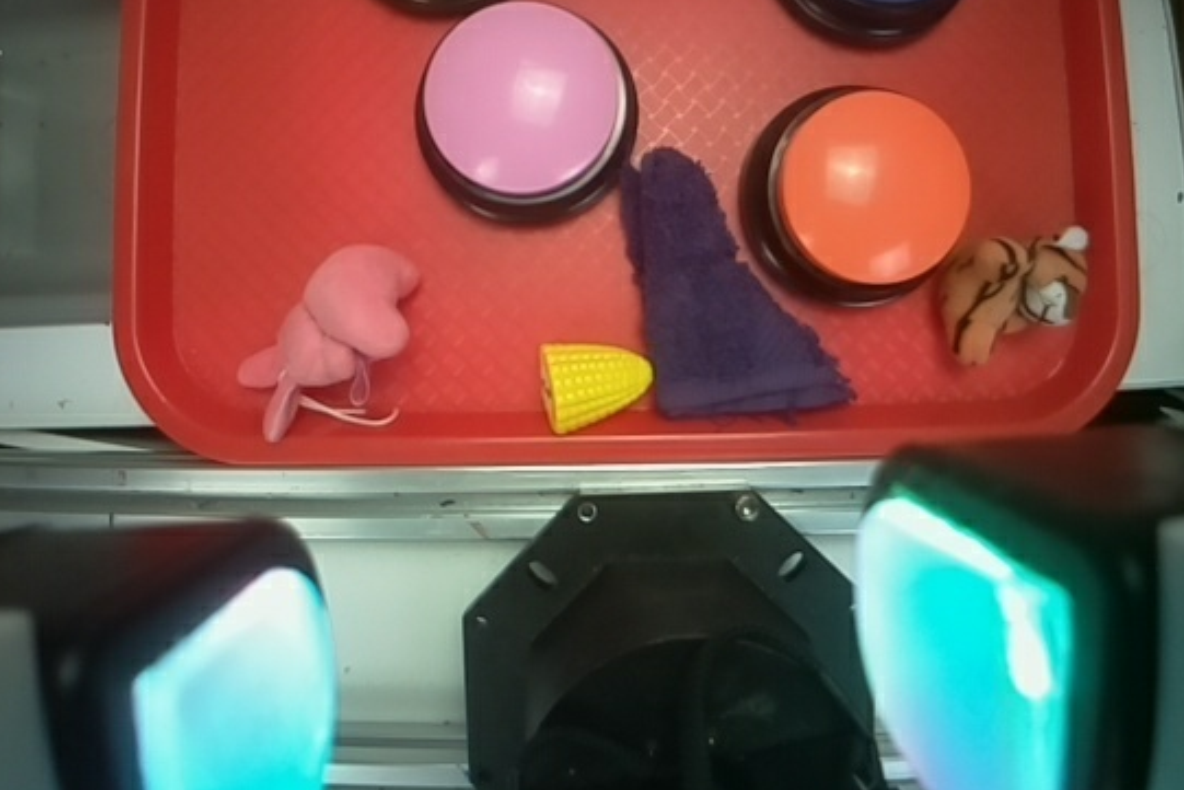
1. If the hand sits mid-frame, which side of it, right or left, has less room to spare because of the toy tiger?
right
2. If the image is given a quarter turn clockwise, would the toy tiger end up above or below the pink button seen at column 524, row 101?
below
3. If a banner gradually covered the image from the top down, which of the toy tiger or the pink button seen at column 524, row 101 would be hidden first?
the pink button
